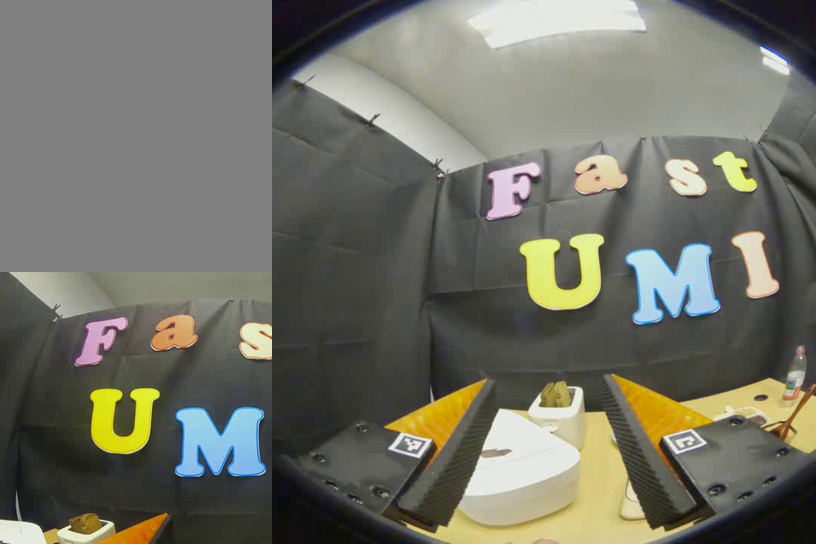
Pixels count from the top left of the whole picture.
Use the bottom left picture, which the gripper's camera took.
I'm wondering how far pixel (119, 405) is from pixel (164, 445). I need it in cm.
Approximately 30.1 centimeters.
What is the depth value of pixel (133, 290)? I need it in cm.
Approximately 276.0 centimeters.
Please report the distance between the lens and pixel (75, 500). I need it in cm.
Approximately 98.0 centimeters.
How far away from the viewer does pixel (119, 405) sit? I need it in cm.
Approximately 104.4 centimeters.
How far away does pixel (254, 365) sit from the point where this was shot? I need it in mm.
Approximately 881 millimeters.
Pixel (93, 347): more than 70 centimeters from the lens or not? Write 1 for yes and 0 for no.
1
